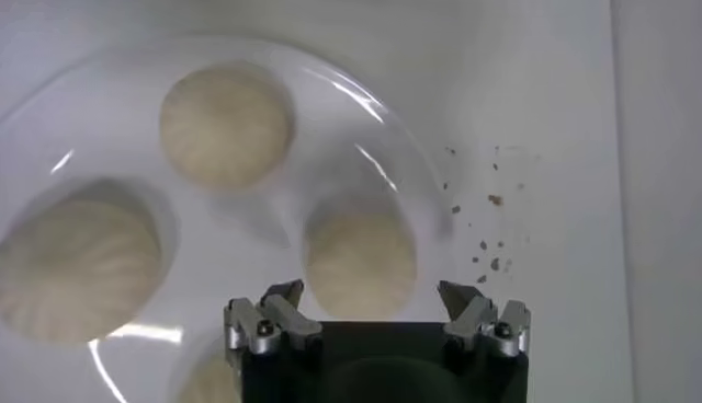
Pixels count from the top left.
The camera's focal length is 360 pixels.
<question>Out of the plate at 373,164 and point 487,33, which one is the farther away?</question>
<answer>Point 487,33</answer>
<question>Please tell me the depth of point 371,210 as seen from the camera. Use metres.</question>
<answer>Approximately 0.274 metres</answer>
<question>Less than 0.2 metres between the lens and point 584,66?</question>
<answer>No</answer>
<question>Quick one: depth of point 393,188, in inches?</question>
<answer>Approximately 10.9 inches</answer>
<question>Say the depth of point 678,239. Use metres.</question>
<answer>Approximately 0.304 metres</answer>
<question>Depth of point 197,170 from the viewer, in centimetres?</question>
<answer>Approximately 24.1 centimetres</answer>
